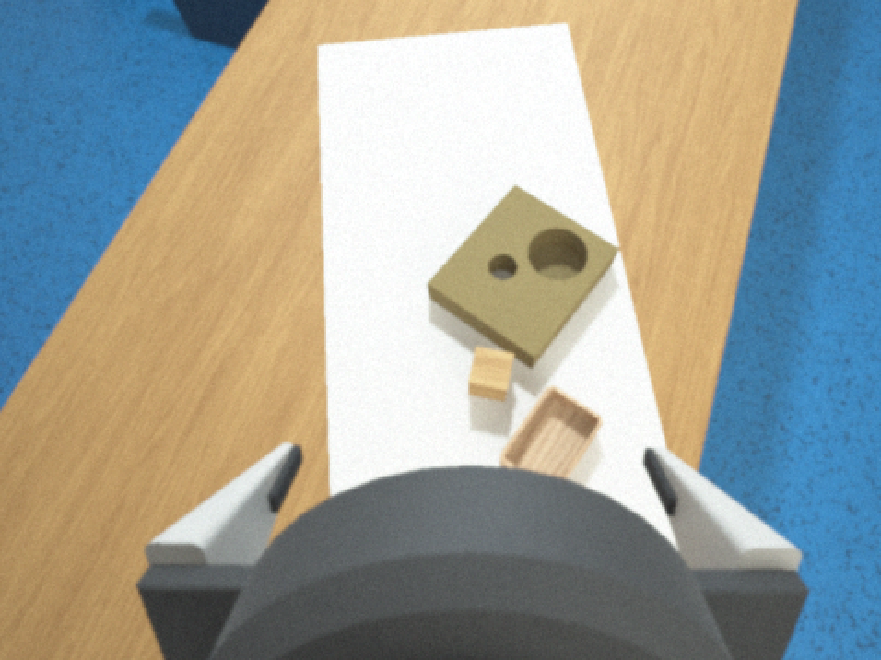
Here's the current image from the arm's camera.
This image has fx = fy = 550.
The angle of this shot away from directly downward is 24°.
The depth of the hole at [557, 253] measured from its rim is 24 millimeters.
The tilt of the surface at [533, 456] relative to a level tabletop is 0°.
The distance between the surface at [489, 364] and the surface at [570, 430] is 80 millimeters.
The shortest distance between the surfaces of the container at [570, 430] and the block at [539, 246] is 23 millimeters.
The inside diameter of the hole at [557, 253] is 48 millimeters.
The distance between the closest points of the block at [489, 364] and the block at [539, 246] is 8 millimeters.
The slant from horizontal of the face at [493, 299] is 0°.
